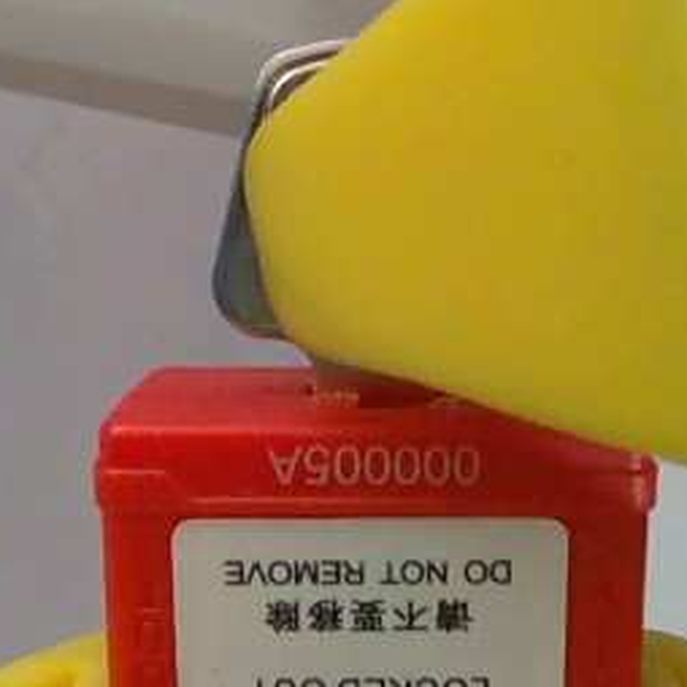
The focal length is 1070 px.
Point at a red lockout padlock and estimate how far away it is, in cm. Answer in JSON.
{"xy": [374, 590], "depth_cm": 7.2}
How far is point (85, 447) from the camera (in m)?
0.35
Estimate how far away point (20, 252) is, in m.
0.44
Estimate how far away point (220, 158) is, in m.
0.51
